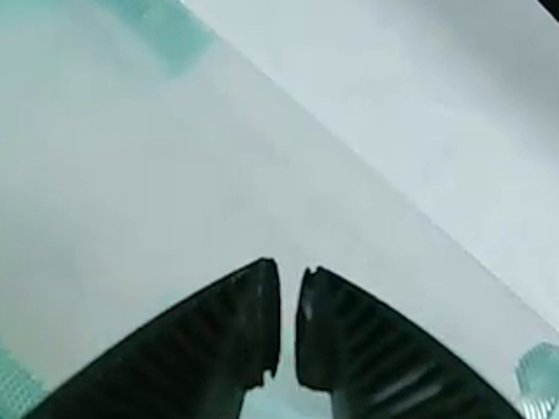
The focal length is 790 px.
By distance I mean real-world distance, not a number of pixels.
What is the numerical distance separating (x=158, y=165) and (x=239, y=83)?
5.5 centimetres

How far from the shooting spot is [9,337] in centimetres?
19.1

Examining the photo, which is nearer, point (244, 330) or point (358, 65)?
point (244, 330)

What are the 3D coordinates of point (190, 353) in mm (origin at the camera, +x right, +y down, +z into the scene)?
(-12, 20, 110)

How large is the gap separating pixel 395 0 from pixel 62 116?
19.2 cm

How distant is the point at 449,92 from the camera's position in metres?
0.345

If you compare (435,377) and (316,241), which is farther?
(316,241)

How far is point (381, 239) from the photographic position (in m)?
0.276

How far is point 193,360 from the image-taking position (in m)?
0.109

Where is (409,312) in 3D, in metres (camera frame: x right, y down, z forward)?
(0.043, 0.035, 0.265)

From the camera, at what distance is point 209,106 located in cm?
26.5

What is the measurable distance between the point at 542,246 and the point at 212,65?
6.04 inches

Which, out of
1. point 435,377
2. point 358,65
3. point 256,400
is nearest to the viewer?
point 435,377

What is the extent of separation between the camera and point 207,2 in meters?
0.296

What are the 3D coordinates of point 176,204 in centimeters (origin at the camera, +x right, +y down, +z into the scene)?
(-3.1, -0.2, 23.6)

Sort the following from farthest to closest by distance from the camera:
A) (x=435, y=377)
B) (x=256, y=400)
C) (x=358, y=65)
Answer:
(x=358, y=65)
(x=256, y=400)
(x=435, y=377)

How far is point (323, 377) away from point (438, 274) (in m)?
0.170

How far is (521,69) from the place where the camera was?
388mm

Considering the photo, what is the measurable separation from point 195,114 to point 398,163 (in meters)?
0.086

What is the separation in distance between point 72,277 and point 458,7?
0.851 ft

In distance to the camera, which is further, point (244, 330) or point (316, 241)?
point (316, 241)

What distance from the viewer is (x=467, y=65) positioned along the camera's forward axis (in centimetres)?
36.3

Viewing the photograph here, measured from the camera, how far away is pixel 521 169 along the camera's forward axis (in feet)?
1.121
